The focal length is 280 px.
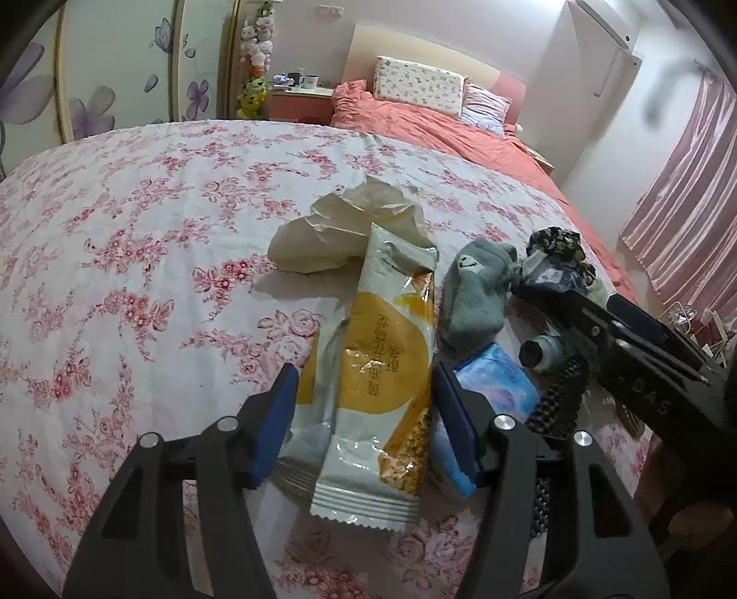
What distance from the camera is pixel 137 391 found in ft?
0.321

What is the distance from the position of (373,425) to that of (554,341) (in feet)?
0.441

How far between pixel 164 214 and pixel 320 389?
18.2 centimetres

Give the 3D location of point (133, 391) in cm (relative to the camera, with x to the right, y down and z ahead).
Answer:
(-11.2, 4.3, 9.7)

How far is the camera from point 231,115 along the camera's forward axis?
166.4cm

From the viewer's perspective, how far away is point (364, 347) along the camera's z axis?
10.8 cm

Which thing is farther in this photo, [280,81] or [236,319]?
[280,81]

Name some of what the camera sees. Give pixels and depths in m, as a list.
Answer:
- blue packet [498,382]: 0.127 m
- crumpled paper tissue [341,235]: 0.151 m
- grey sock [479,294]: 0.155 m
- small bottle [544,353]: 0.149 m

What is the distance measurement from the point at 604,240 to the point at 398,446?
3133 millimetres

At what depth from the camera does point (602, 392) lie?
0.165 meters

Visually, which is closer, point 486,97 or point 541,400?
point 541,400

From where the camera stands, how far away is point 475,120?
1.685 metres

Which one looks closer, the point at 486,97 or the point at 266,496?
the point at 266,496

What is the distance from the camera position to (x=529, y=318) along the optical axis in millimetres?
193

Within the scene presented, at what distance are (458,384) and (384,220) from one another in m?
0.102

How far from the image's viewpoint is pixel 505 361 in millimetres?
137

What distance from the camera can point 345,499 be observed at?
7.3 cm

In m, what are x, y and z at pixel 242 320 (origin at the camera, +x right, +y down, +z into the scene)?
(-0.064, 0.010, 0.137)
